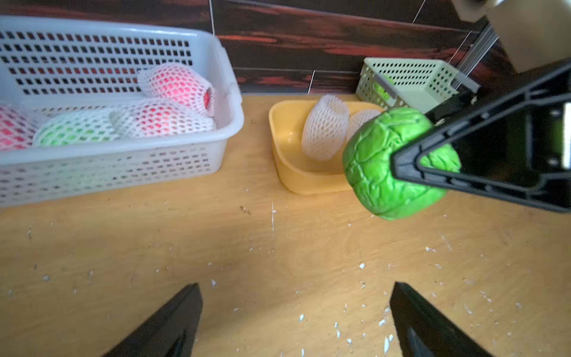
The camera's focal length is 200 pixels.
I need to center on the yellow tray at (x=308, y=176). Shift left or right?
right
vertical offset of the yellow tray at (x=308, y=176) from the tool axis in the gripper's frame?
down by 1.1 inches
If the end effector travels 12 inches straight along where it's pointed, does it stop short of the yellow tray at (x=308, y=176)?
nope
